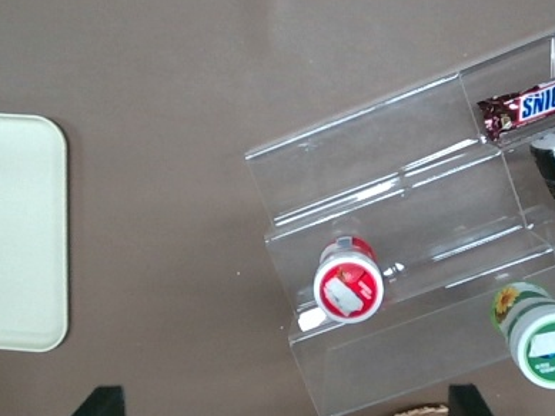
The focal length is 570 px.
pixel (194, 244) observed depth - 607 millimetres
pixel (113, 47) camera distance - 589 millimetres
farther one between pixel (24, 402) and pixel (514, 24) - pixel (24, 402)
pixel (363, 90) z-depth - 556 millimetres
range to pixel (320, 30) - 556 millimetres
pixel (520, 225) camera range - 556 millimetres
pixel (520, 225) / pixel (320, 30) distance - 282 millimetres
